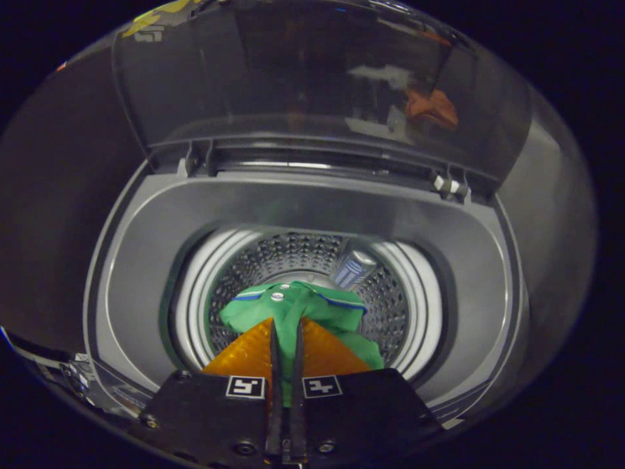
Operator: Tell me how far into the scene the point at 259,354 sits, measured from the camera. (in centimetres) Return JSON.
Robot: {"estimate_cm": 8.6}
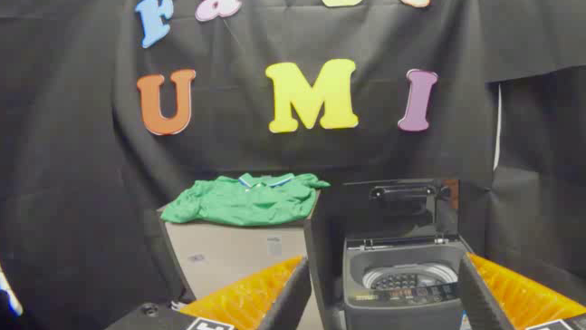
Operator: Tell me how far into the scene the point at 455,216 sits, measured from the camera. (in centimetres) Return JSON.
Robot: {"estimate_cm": 79.1}
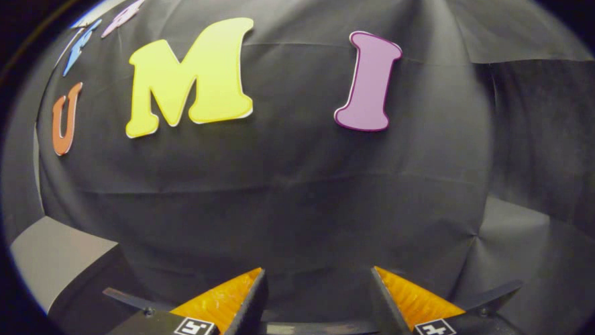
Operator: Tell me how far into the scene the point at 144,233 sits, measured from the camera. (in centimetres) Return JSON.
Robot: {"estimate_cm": 52.6}
